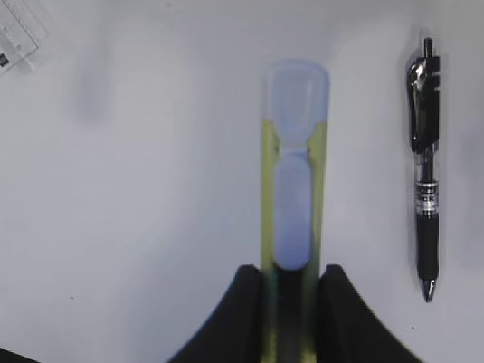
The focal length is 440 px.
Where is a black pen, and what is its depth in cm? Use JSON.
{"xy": [422, 79], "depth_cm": 22.4}
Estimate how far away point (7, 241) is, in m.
0.253
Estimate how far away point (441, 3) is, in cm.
22.3
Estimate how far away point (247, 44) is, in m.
0.227
